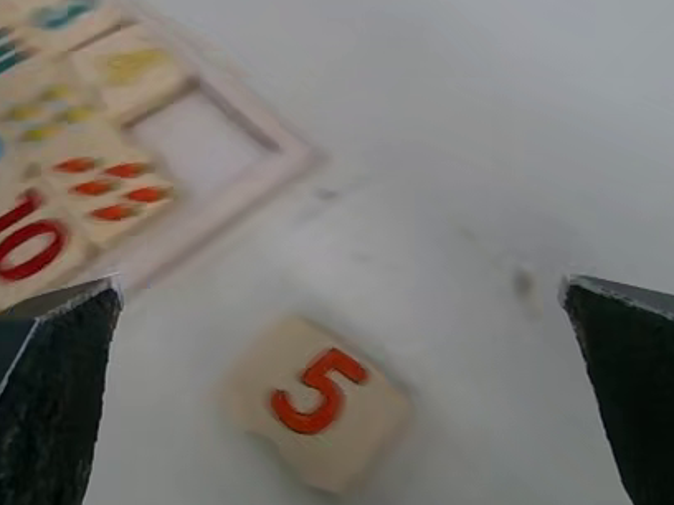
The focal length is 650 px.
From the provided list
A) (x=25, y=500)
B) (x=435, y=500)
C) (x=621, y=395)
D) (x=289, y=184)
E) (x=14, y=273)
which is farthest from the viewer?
(x=289, y=184)

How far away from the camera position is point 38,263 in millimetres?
158

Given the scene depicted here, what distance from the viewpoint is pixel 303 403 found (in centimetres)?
14.3

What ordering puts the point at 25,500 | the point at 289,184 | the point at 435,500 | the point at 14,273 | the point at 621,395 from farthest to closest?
1. the point at 289,184
2. the point at 14,273
3. the point at 435,500
4. the point at 621,395
5. the point at 25,500

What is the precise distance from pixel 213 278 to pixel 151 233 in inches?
0.85

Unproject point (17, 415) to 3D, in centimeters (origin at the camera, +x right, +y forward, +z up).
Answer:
(-3.2, 6.3, -1.7)

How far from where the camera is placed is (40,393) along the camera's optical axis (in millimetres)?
68

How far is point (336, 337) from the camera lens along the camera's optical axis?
0.15 m

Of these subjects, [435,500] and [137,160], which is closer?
[435,500]

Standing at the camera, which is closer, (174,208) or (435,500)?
(435,500)

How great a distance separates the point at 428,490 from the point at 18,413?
0.09 m

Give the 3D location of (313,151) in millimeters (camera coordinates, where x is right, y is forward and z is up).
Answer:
(-7, 183, 28)

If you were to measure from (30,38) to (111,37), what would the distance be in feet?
0.09

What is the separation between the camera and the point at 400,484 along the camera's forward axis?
0.13 m

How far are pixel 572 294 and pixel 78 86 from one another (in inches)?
6.16

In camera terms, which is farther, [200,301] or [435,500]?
[200,301]

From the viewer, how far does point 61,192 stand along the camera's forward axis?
0.17 meters

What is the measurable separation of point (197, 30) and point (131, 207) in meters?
0.07

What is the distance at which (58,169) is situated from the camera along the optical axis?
17.5 cm

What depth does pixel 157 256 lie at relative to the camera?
0.16 m

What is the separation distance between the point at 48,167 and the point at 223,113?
52 mm

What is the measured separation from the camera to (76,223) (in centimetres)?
16.5

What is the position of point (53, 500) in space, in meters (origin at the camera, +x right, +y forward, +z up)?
(-0.032, 0.071, -0.028)
